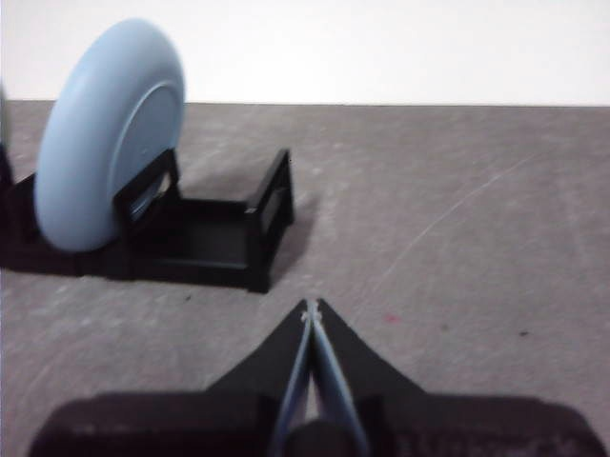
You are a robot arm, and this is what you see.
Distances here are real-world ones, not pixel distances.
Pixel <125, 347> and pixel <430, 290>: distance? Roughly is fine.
23 centimetres

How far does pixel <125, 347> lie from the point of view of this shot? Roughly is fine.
30 centimetres

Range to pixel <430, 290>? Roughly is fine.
34 centimetres

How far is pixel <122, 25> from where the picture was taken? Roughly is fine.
29 centimetres

